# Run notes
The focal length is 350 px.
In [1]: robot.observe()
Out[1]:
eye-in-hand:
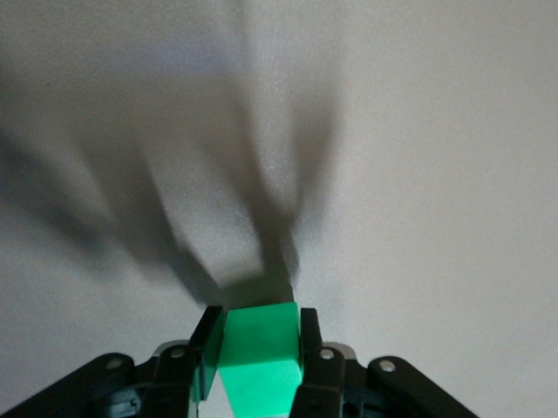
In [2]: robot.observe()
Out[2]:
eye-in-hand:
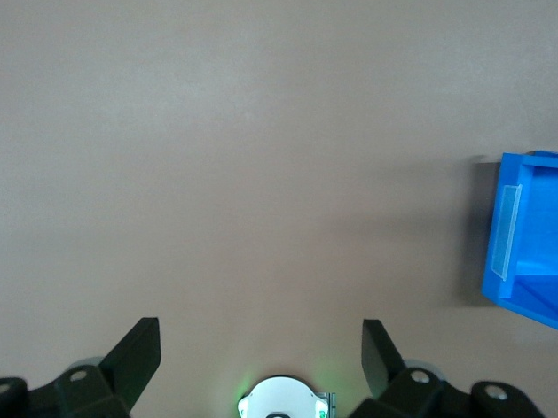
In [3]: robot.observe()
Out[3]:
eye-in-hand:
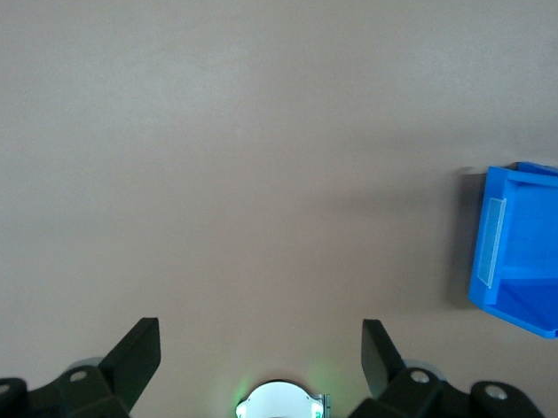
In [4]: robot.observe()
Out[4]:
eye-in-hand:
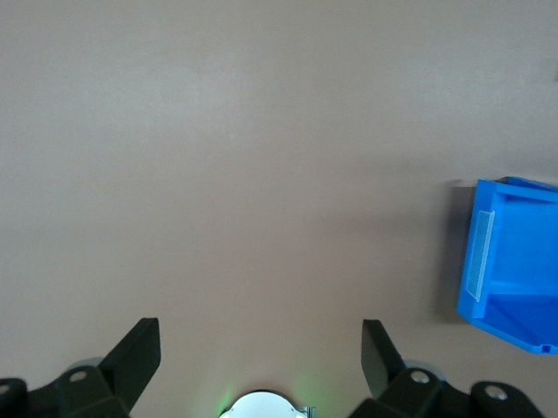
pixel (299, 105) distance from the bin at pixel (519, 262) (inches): 19.0
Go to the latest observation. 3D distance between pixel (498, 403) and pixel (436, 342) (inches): 25.7
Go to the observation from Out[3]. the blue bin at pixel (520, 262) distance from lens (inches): 24.2
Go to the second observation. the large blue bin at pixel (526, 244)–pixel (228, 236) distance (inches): 20.7
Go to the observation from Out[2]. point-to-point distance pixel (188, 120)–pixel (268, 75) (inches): 6.2
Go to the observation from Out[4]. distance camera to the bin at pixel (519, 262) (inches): 23.9
